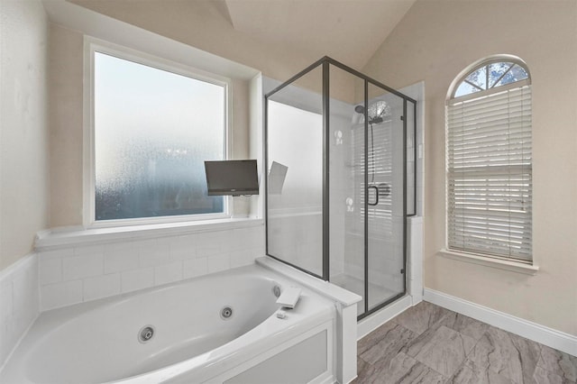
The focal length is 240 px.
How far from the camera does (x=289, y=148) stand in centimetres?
213

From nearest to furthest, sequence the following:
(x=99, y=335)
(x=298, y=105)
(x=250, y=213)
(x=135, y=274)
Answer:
(x=99, y=335) → (x=135, y=274) → (x=298, y=105) → (x=250, y=213)

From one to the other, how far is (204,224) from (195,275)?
0.42m

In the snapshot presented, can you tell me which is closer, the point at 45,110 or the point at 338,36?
the point at 45,110

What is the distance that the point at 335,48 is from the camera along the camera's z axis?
2740 millimetres

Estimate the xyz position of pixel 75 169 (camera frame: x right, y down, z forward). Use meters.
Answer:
(-1.48, -0.16, 1.68)

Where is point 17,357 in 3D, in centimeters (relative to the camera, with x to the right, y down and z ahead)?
(-121, 74, 108)

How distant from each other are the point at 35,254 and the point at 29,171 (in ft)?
1.61

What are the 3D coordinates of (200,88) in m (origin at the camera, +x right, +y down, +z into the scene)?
(-0.83, -0.98, 2.29)

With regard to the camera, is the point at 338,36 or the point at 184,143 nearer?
the point at 184,143

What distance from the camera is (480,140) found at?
2.22 metres

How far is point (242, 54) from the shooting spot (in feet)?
7.18

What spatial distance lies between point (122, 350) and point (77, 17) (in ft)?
7.05

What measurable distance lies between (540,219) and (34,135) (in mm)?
3454

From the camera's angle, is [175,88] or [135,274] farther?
[175,88]

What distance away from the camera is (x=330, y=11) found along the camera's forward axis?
235 cm

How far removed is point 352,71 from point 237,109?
3.77 feet

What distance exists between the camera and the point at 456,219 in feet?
7.85

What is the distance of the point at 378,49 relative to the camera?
298 cm

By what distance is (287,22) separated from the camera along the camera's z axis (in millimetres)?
2270

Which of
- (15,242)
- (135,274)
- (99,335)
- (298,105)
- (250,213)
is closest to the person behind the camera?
(15,242)

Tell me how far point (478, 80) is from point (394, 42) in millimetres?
1048

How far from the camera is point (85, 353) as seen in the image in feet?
4.46
